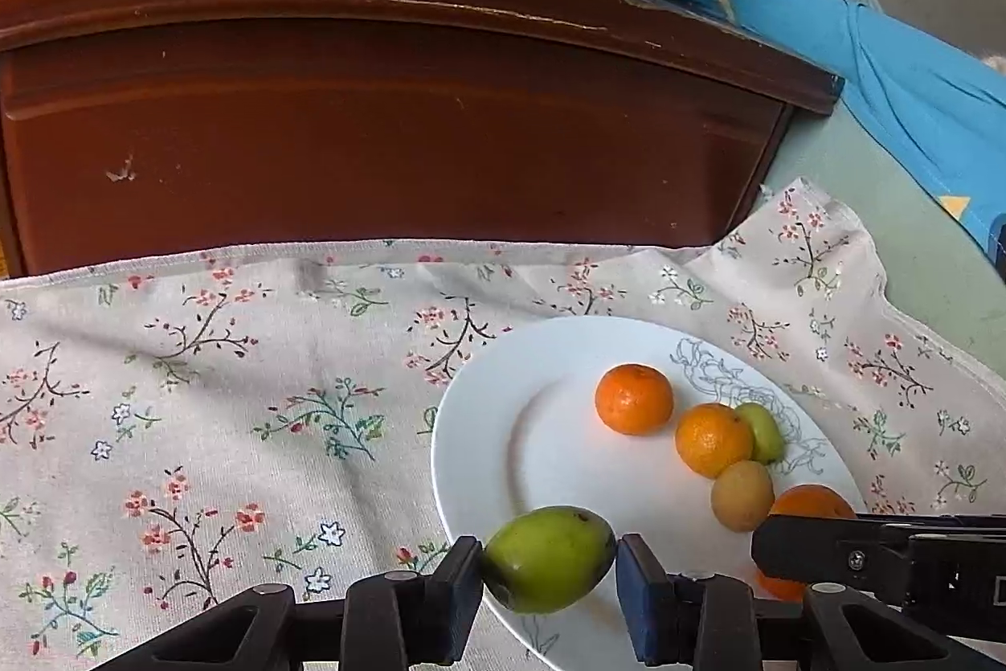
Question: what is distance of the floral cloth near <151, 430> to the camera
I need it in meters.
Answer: around 0.196 m

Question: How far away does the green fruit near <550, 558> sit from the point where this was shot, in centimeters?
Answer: around 13.6 cm

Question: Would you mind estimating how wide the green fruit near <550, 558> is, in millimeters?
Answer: around 33 mm

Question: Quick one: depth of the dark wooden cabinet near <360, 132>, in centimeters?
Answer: around 24.4 cm

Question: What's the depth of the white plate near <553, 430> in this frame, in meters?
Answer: around 0.253 m

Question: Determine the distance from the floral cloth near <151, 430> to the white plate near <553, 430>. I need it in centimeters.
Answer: around 16.7 cm

